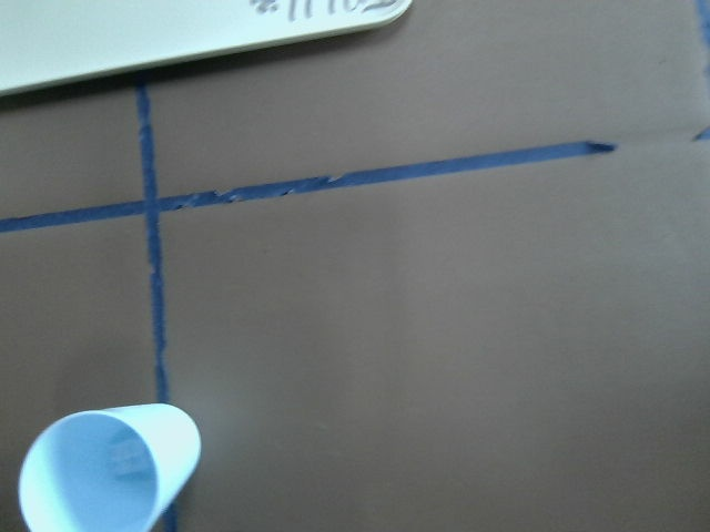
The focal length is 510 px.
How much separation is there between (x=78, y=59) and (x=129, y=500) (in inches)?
12.14

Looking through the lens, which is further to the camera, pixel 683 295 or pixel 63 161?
pixel 63 161

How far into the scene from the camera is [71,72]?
36.9 centimetres

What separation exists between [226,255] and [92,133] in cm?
13.4

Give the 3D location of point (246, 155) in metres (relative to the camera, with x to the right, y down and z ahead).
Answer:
(-0.077, -0.077, 0.362)

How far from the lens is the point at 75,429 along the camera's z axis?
0.936 ft

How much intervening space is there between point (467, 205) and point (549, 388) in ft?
0.435

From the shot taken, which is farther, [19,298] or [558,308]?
[19,298]

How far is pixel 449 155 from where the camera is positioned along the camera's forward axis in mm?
353

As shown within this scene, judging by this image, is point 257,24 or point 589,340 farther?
point 257,24

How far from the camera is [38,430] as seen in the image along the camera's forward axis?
35.6 cm

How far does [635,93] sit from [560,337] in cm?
17.4

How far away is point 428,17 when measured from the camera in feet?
1.187

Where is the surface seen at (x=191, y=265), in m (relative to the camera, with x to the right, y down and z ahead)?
(-0.115, 0.001, 0.358)

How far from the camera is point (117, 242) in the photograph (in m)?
0.363

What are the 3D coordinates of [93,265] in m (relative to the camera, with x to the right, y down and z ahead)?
(-0.186, 0.001, 0.362)

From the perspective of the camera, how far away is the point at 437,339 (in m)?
0.344

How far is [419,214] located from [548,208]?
86mm

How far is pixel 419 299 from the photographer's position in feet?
1.137

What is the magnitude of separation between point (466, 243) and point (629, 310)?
0.115 m

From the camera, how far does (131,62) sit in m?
0.365
